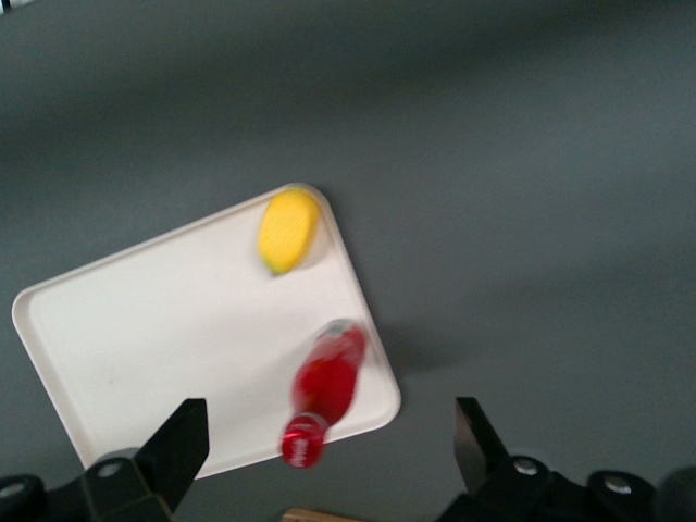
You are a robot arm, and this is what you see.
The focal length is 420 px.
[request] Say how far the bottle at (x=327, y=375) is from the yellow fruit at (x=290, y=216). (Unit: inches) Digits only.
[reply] 5.6
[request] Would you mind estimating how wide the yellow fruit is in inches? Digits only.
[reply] 1.9
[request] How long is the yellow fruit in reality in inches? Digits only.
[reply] 3.3
